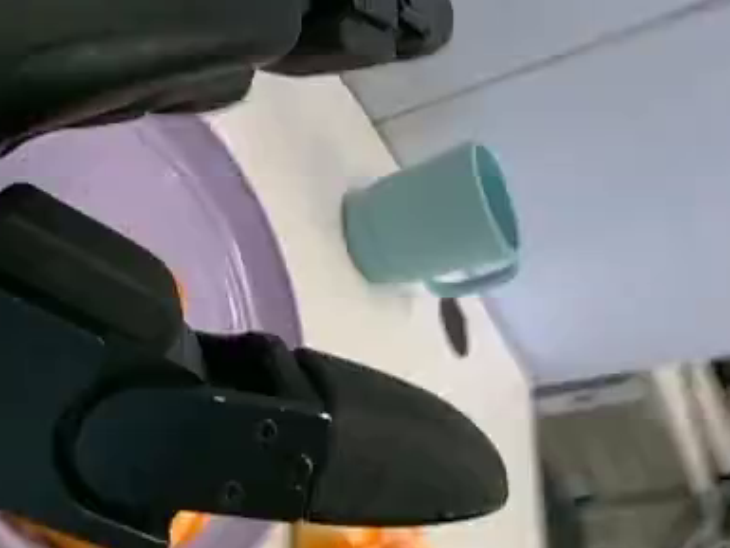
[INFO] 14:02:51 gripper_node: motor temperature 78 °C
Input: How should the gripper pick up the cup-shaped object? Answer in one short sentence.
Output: Grip it gently by its handle or around its sides, and keep it upright.
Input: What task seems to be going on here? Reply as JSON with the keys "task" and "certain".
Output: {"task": "handling something on or near the plate with the gripper", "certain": false}
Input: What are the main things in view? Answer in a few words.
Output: A teal mug, a purple plate, orange items, a black gripper and a white table.
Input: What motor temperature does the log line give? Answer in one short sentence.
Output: The log line gives a motor temperature of 78 °C.
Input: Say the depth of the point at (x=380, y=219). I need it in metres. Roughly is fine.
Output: 0.46 meters
